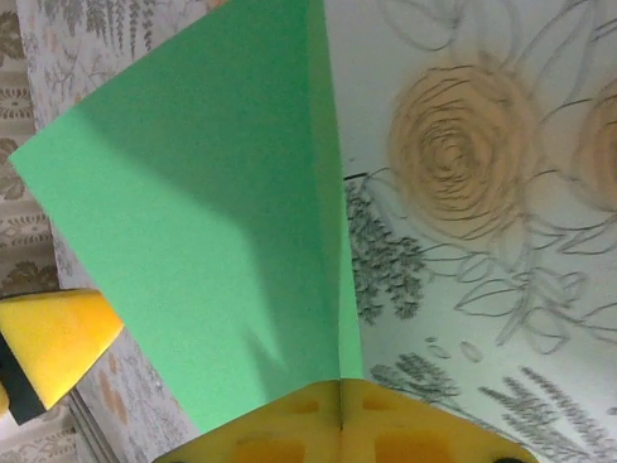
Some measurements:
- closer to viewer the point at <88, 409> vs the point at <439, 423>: The point at <439, 423>
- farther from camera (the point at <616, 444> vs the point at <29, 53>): The point at <29, 53>
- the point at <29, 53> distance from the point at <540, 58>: 49.5 cm
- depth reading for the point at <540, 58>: 8.9 cm
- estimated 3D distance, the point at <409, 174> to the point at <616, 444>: 7.1 cm
